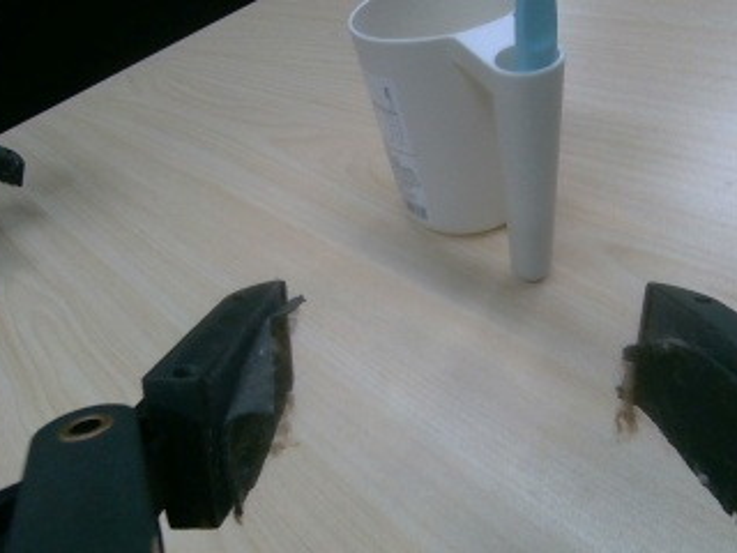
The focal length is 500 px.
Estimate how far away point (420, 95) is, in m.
0.19
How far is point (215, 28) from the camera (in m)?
0.53
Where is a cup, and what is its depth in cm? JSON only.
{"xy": [436, 114], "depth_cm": 19.3}
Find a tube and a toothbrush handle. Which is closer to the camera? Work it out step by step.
Tube: at (533, 162), depth: about 16.7 cm
Toothbrush handle: at (537, 28), depth: about 13.7 cm
Comparison: 13.7 < 16.7
Closer to the camera: toothbrush handle
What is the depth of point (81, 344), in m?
0.25
